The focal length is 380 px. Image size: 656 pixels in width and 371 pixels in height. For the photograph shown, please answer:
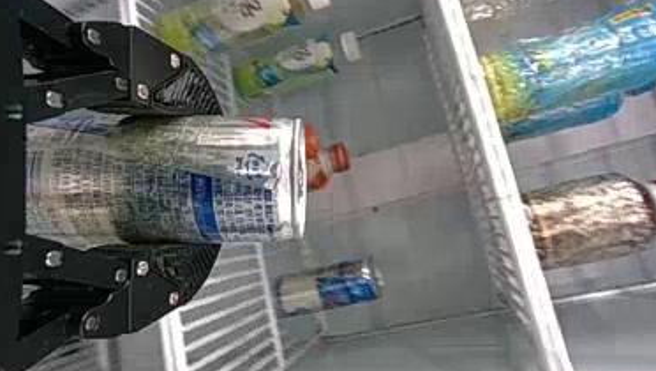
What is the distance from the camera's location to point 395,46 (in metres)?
0.633

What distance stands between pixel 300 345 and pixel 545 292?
1.408 feet

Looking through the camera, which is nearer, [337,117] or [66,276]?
[66,276]

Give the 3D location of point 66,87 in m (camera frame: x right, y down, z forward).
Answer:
(-0.073, -0.027, 0.109)

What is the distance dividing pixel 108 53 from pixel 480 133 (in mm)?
218

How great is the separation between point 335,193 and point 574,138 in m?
0.366

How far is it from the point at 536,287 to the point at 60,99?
25.9 centimetres

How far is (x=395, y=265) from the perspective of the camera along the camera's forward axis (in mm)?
600

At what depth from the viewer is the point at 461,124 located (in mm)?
443

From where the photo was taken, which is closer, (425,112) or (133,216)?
(133,216)

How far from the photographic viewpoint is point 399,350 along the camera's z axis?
465 mm

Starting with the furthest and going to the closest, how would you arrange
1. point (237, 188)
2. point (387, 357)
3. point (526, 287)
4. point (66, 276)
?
point (387, 357), point (526, 287), point (237, 188), point (66, 276)

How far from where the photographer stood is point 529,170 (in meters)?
0.549

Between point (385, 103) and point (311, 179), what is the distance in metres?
0.227

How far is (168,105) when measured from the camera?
0.499 ft

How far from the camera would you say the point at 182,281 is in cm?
15.6

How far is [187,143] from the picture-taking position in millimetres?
151

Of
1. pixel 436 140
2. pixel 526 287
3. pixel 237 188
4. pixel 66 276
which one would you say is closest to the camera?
pixel 66 276

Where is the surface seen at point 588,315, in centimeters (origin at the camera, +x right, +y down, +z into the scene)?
(30.1, 15.0, 42.9)

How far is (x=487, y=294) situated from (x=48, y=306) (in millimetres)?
551

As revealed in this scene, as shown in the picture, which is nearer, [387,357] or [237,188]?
[237,188]

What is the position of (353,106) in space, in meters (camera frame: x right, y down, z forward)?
(0.044, -0.134, 0.650)

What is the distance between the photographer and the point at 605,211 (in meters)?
0.269
